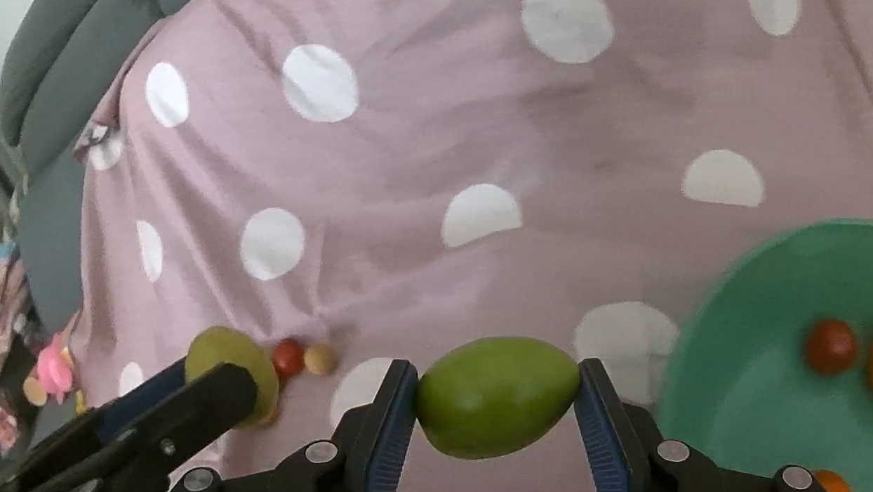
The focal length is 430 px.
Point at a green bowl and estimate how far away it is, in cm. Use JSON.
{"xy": [844, 275], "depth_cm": 17.5}
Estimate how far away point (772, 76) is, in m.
0.296
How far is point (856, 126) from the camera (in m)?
0.255
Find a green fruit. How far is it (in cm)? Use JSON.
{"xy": [493, 396], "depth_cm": 10.2}
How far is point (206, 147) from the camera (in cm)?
34.3
